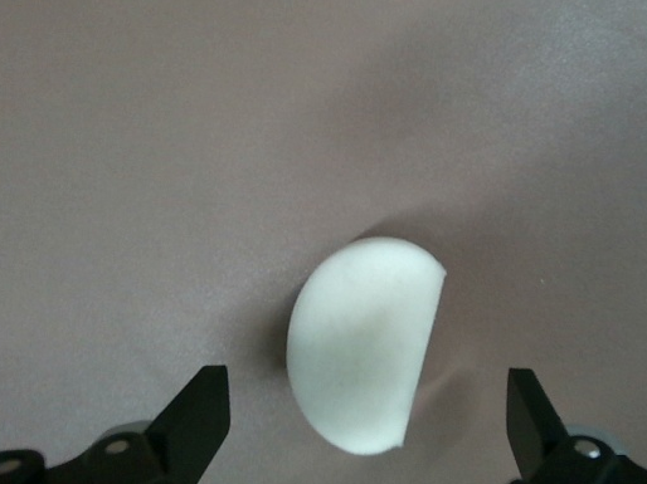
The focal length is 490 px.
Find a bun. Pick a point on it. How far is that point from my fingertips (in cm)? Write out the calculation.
Where the fingertips would meet: at (367, 398), depth ~ 16.4 cm
Bun: at (363, 342), depth ~ 14.6 cm
Forward = object depth - fingertip depth = 14.6 - 16.4 = -1.8 cm
Right of the fingertips ~ 0.0 cm
Down from the fingertips ~ -2.4 cm
Total distance = sqrt(forward**2 + right**2 + down**2) = sqrt((-1.8)**2 + 0.0**2 + (-2.4)**2) = 3.0 cm
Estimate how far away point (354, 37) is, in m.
0.176
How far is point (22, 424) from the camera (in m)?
0.173
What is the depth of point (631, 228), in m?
0.177
